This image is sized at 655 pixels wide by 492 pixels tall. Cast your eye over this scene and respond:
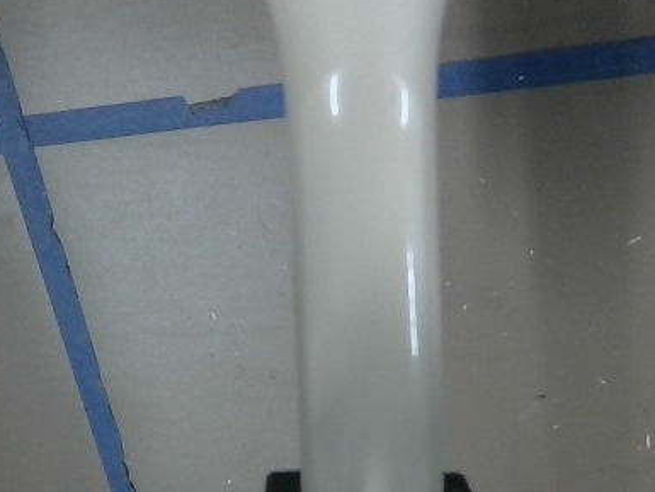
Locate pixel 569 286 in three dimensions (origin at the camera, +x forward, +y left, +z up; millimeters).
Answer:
(243, -74, -12)

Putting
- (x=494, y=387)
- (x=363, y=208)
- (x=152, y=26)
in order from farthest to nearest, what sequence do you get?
(x=494, y=387) > (x=152, y=26) > (x=363, y=208)

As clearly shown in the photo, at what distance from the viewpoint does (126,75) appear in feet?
0.734

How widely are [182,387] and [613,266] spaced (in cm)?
14.5

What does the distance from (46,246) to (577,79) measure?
6.58 inches

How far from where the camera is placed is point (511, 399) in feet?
0.864

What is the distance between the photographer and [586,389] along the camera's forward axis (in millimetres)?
260

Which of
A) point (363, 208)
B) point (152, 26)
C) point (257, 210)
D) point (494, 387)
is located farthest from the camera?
point (494, 387)

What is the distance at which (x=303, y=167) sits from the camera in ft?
0.376

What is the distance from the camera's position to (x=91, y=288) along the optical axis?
25.6cm

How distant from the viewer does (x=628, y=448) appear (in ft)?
0.881

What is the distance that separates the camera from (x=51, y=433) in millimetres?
284

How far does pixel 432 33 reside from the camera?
114mm

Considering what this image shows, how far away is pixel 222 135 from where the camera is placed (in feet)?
0.753

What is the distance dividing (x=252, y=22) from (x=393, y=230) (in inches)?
4.77

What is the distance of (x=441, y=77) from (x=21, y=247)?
5.58 inches

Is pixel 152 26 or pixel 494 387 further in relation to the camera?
pixel 494 387

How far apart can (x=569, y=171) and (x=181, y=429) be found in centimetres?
15.7

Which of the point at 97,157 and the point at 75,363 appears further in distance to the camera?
the point at 75,363

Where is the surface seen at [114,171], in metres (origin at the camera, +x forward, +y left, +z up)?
(0.237, 0.064, 0.023)

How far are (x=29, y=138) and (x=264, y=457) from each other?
0.135m

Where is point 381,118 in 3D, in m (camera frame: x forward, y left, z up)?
(0.111, -0.008, 0.018)

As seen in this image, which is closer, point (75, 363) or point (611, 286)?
point (611, 286)
